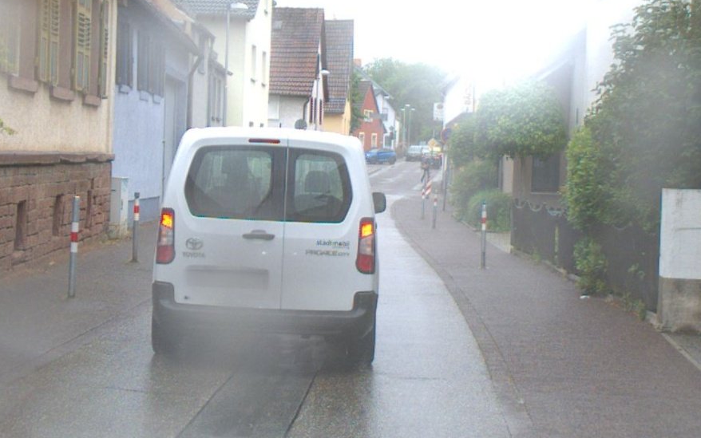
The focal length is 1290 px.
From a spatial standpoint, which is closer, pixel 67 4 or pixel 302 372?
pixel 302 372

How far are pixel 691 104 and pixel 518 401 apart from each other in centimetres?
488

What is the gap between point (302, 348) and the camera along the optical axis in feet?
31.5

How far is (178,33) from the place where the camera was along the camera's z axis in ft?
97.4

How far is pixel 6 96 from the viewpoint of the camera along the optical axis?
47.0 feet

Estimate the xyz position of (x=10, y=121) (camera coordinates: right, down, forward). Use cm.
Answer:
(-385, -106, 1453)

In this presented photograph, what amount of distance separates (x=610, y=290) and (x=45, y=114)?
24.1 ft

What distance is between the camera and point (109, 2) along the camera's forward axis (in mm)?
20488

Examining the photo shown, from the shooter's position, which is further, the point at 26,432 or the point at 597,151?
the point at 597,151

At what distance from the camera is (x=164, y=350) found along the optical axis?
31.7 ft

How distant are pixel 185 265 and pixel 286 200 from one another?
0.88 metres

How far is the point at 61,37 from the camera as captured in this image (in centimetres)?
1685

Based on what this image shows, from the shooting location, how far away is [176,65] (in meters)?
33.3

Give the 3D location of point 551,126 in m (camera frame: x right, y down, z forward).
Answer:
(5.19, -2.28, 33.33)

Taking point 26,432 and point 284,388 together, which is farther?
point 284,388

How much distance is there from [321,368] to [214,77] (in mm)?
32810

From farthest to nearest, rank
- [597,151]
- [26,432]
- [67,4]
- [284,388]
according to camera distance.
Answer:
1. [67,4]
2. [597,151]
3. [284,388]
4. [26,432]

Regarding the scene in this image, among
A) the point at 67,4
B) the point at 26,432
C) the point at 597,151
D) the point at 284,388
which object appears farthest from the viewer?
the point at 67,4

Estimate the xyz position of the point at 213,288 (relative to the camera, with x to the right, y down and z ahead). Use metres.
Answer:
(-1.02, 0.49, 9.58)

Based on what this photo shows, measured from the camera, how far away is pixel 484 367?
10310mm

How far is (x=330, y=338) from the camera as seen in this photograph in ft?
31.2

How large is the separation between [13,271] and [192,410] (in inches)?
242

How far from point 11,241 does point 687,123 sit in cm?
751
